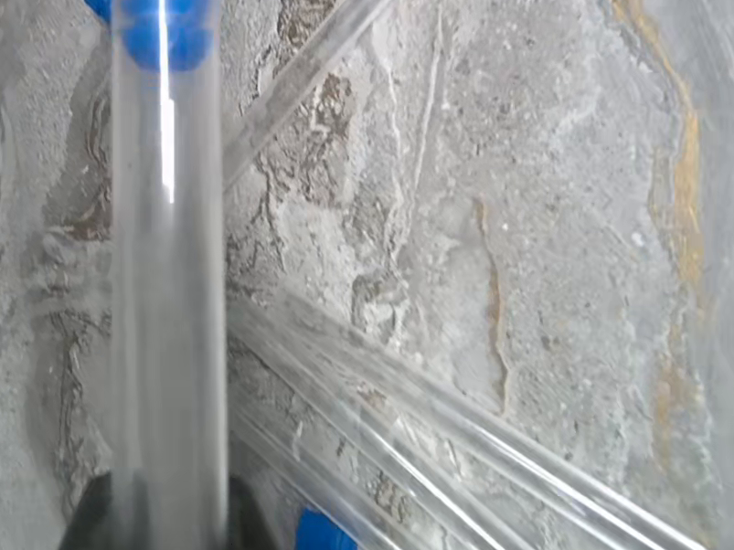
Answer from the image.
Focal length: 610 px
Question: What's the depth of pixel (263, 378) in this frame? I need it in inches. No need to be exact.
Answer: Roughly 11 in.

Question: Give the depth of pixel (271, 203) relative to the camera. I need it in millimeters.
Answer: Roughly 261 mm.

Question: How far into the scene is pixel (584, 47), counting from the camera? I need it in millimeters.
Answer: Roughly 223 mm.

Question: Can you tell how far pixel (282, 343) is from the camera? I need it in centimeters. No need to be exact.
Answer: Roughly 26 cm.

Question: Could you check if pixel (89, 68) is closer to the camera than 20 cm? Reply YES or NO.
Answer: NO.

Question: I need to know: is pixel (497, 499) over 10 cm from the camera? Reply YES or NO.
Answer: YES.

